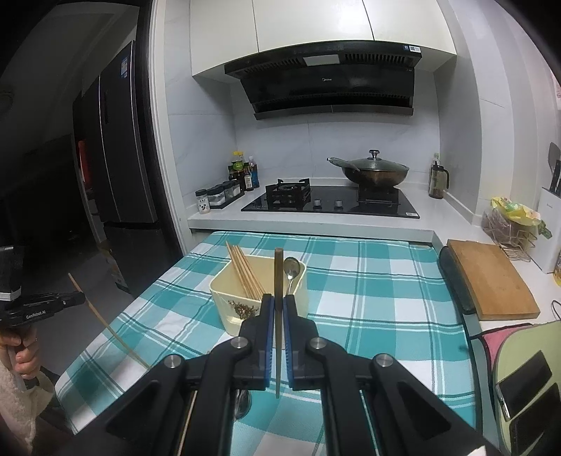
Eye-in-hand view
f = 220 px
Operator: Which is nearer to the camera, would you say: the spot at pixel [443, 214] or the spot at pixel [234, 258]?
Robot: The spot at pixel [234, 258]
Operator: Camera-to-spot at pixel [313, 96] range? [inches]
Robot: Roughly 35.4 in
Operator: Checking: how far is the spot at pixel [234, 258] from the spot at pixel [373, 148]? [inches]
Robot: Roughly 40.6 in
Operator: Depth reading at the spot at pixel [373, 148]? [inches]
Robot: Roughly 40.8 in
Operator: please estimate depth for the spot at pixel [416, 190]
[inches]
Robot: Roughly 40.0 in
Operator: is the spot at pixel [170, 258] closer than 20 in to the camera
Return a boolean.
Robot: False
